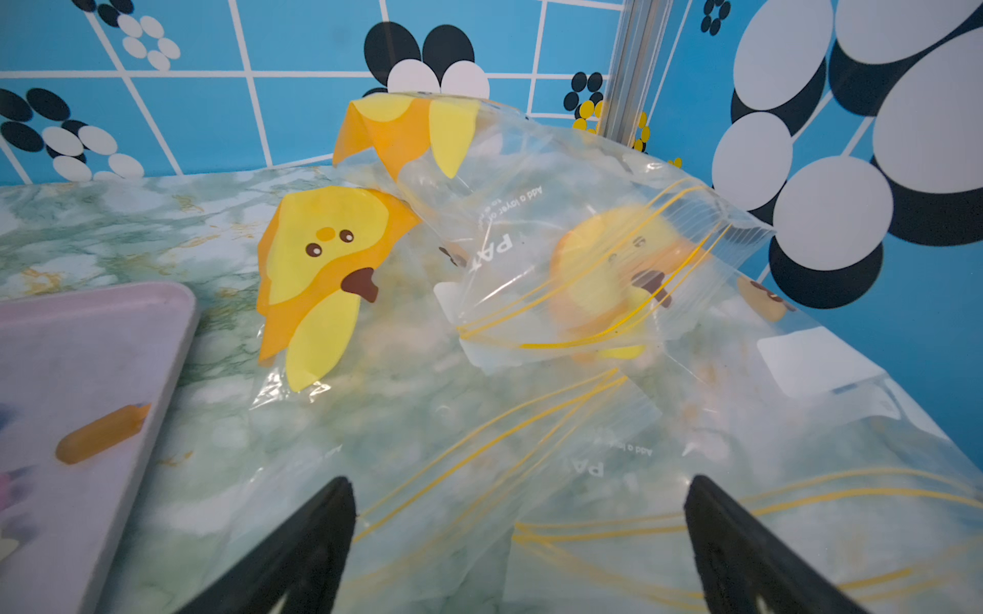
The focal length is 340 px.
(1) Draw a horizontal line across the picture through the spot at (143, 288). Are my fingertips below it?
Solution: yes
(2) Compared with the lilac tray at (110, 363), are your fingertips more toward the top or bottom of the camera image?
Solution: bottom
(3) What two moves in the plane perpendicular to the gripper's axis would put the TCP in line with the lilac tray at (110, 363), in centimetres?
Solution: left by 21.5, then down by 2.2
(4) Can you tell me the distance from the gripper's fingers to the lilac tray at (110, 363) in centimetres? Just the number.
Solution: 23.2
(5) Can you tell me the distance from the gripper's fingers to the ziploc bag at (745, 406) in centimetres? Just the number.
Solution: 18.0
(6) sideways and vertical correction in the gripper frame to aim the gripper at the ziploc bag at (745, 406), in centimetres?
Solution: right by 14.0, then down by 5.8
